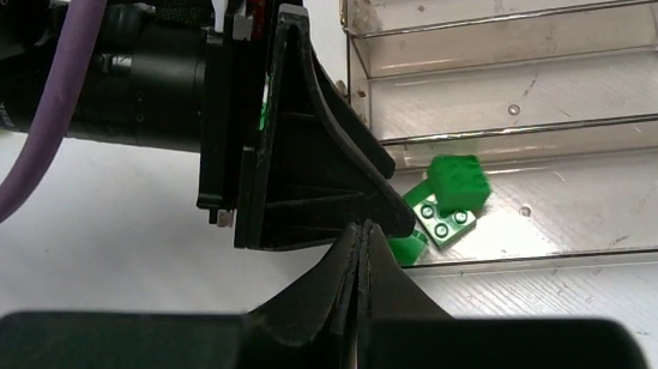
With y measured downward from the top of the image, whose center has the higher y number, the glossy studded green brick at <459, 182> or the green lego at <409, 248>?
the green lego

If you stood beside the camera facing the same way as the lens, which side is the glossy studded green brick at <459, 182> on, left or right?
right

